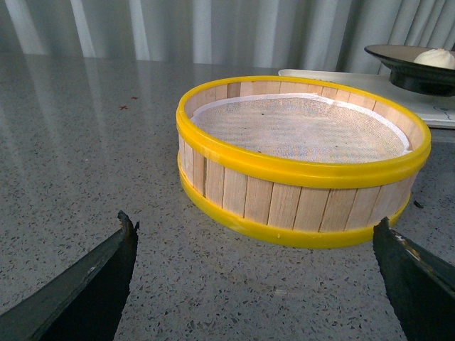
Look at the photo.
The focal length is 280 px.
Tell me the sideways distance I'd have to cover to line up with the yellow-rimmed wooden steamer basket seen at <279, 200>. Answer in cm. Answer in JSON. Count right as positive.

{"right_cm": 2.5}

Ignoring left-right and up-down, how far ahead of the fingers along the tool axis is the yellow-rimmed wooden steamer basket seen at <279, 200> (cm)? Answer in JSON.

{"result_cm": 7.4}

